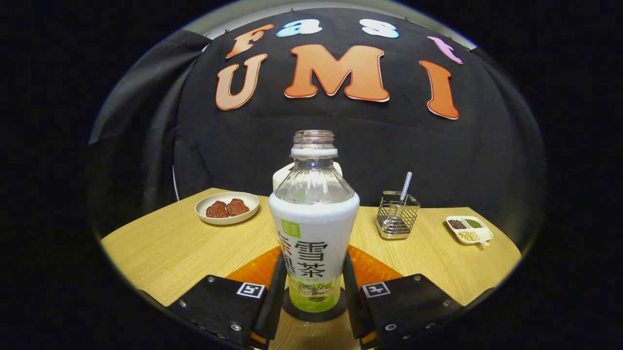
Which is farther away in this picture, the spot at 412,160 or the uncapped bottle at 314,228?
The spot at 412,160
Could you estimate how far the orange mat at 253,272 is from the camera, in millimetres?
Around 88 millimetres
Now determine: the spot at 252,125 or the spot at 440,186, which is farther from the camera?
The spot at 252,125
how far away is the spot at 234,98 from the camera in this shot
Use millimetres.
Around 523 millimetres
